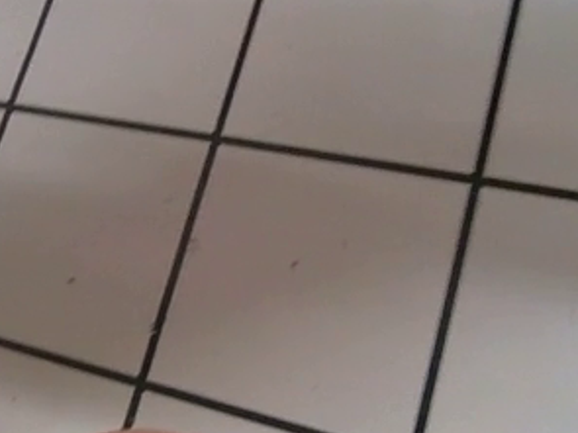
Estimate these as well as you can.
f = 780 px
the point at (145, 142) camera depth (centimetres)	31.4
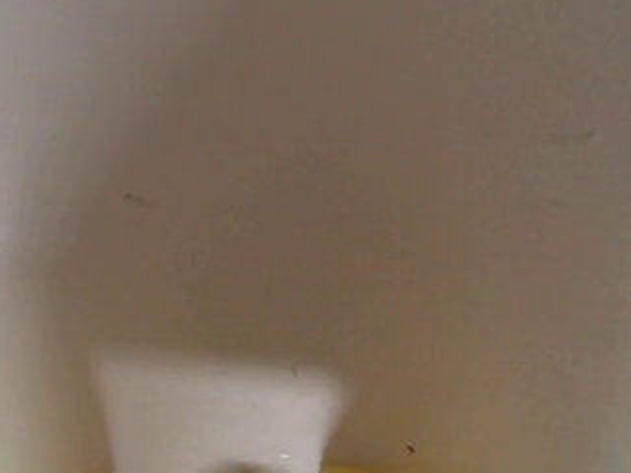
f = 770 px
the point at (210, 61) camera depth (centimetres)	6.8
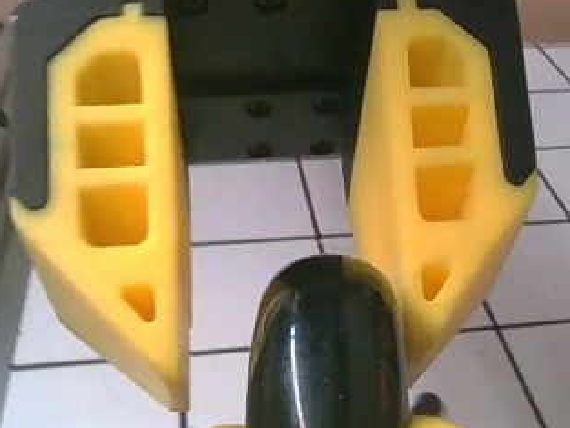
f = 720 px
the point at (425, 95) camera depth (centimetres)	12.3
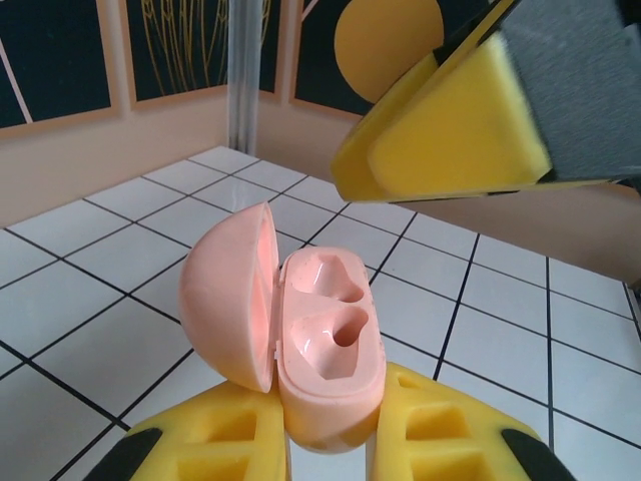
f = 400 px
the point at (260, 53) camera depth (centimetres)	71.9
